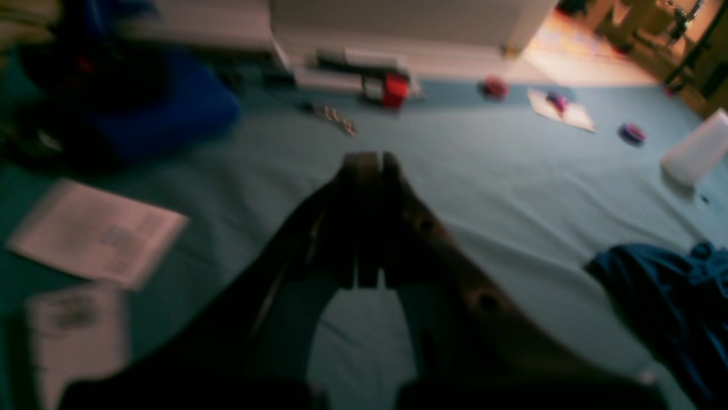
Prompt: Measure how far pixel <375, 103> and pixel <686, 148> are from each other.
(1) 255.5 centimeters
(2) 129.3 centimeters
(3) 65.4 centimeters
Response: (3) 65.4 centimeters

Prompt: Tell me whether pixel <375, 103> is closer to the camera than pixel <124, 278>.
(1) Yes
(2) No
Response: (2) No

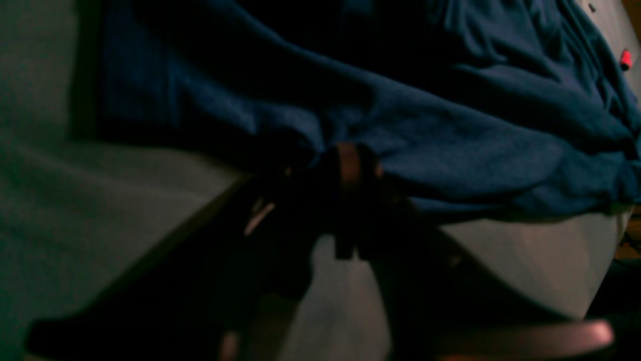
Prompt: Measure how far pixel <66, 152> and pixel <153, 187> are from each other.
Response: 2.5 centimeters

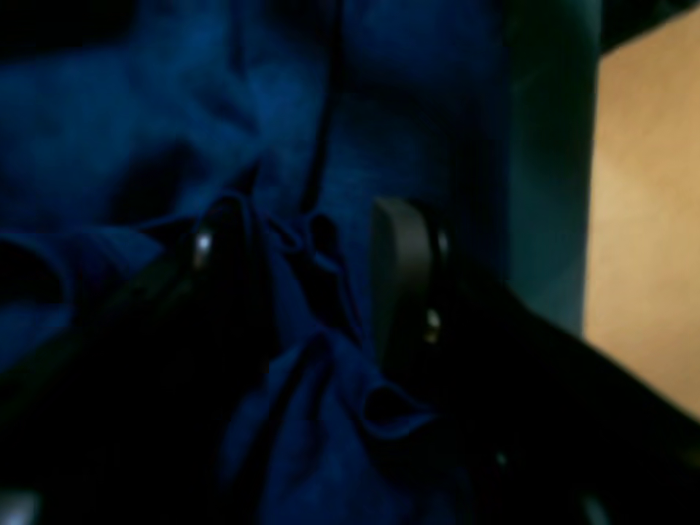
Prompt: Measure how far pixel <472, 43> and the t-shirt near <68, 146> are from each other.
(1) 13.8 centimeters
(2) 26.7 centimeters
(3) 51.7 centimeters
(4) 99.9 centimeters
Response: (1) 13.8 centimeters

